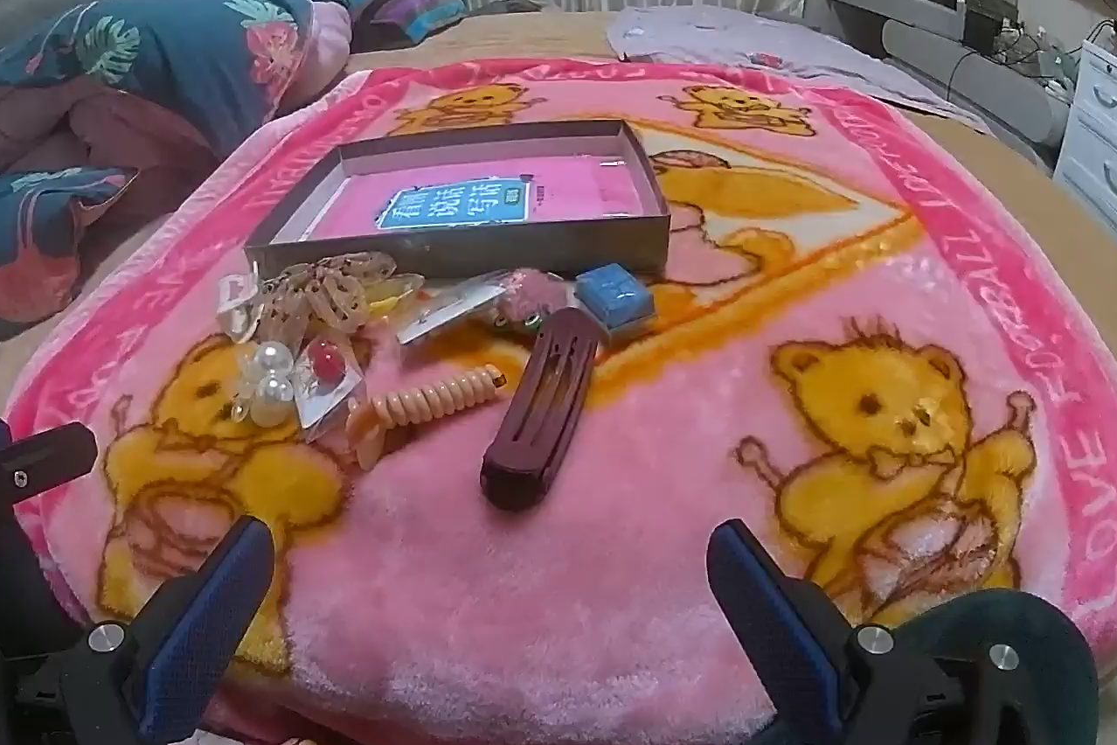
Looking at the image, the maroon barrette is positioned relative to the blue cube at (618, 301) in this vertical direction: down.
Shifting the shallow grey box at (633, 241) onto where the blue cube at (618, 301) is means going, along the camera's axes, 2.3 cm left, 4.6 cm down and 4.8 cm back.
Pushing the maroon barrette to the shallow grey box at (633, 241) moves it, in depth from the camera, farther
